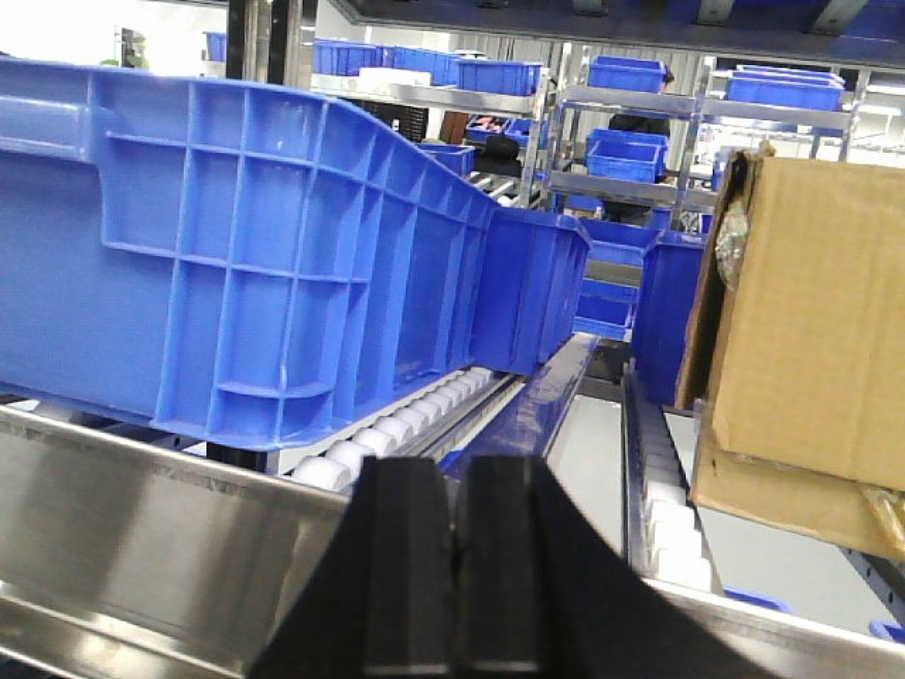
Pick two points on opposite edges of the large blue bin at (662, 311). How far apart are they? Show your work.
Physical size ~ 16.6 cm
Edge pixels: (647, 392), (678, 233)
Size in pixels = sqrt((678 - 647)**2 + (392 - 233)**2) = 162 px
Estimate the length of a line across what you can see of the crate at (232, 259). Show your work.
Physical size ~ 16.6 cm
Edge pixels: (213, 441), (252, 83)
Size in pixels = sqrt((252 - 213)**2 + (441 - 83)**2) = 360 px
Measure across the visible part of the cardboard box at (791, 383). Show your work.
Physical size ~ 20.0 cm
Edge pixels: (791, 159), (791, 529)
Size in pixels = 529 - 159 = 370 px
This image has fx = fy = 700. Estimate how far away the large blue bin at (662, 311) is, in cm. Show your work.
Depth = focal length * physical size / size in pixels = 700 * 16.6 / 162 = 71.7 cm
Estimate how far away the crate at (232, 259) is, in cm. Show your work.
Depth = focal length * physical size / size in pixels = 700 * 16.6 / 360 = 32.3 cm
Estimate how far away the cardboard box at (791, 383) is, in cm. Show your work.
Depth = focal length * physical size / size in pixels = 700 * 20.0 / 370 = 37.8 cm
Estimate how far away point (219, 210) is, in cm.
33.3
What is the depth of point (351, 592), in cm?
8.0
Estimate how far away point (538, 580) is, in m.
0.083
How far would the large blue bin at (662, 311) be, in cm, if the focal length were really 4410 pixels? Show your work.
Depth = focal length * physical size / size in pixels = 4410 * 16.6 / 162 = 451.9 cm
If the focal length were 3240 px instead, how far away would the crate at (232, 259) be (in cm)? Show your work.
Depth = focal length * physical size / size in pixels = 3240 * 16.6 / 360 = 149.4 cm
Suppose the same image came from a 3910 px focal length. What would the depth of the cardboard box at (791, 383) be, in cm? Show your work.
Depth = focal length * physical size / size in pixels = 3910 * 20.0 / 370 = 211.4 cm
